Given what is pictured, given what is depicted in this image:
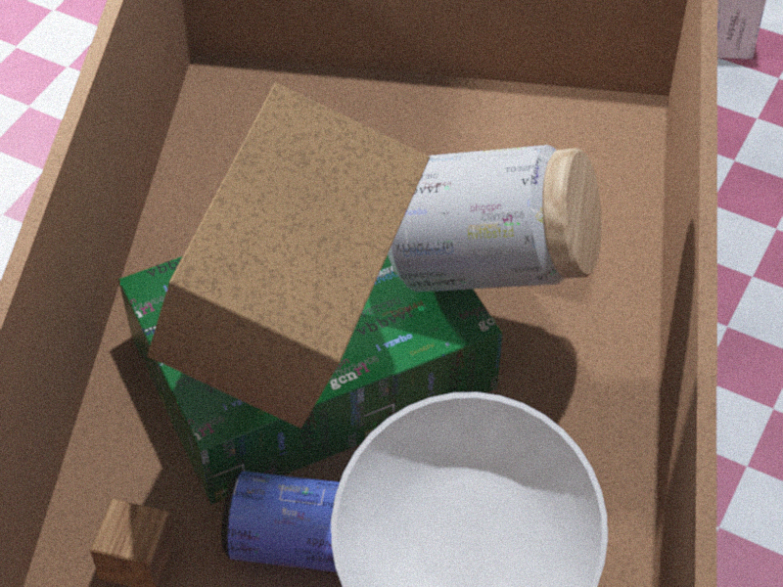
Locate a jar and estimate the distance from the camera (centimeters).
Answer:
[500,221], 89.6 centimeters

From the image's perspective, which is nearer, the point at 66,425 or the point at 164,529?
the point at 164,529

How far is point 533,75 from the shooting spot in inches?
46.67

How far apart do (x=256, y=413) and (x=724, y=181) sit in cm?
42.1

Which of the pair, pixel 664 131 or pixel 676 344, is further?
pixel 664 131

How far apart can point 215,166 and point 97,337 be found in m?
0.181

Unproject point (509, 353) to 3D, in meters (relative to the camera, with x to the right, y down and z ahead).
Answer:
(0.080, 0.041, 1.028)

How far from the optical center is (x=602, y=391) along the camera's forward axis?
1.008 metres

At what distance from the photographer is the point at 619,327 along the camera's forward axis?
1042 mm

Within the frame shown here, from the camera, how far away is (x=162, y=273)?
0.991 metres

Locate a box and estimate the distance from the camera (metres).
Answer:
(287, 255), 0.794 metres

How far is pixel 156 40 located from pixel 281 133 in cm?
30.9

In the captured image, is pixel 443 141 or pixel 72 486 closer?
pixel 72 486

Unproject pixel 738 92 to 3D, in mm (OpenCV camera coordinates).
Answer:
(272, -158, 1190)

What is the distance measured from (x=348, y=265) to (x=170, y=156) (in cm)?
38.3

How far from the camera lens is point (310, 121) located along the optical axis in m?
0.834

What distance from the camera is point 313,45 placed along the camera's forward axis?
3.910ft

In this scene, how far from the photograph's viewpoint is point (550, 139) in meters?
1.154

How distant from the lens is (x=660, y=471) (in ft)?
3.136
